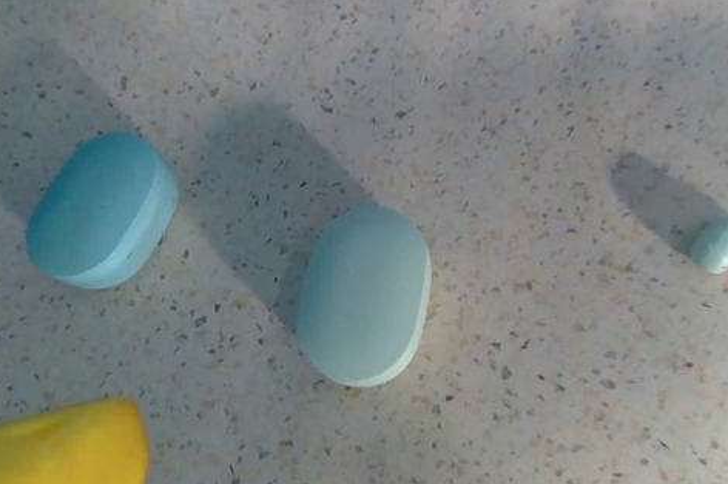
teleop here, will the light-blue charging case located at 99,222 fit between the pads at 9cm open? (Y/N) Y
please estimate depth for the light-blue charging case located at 99,222
[cm] Round it. Tell me briefly. Estimated at 21cm.
